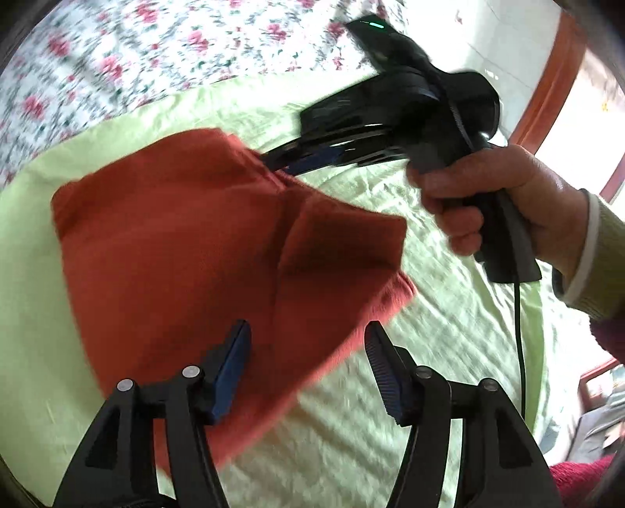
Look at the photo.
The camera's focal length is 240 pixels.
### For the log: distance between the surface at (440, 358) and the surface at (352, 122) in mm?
Estimated: 189 millimeters.

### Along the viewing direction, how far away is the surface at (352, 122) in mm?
107 millimeters from the camera.

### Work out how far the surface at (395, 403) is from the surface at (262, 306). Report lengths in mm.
They're about 108 millimeters apart.

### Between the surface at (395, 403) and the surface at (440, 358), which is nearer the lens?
The nearer one is the surface at (395, 403).

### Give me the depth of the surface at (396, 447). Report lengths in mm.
That's 130 millimeters.

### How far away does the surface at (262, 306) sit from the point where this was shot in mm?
Looks like 157 millimeters.

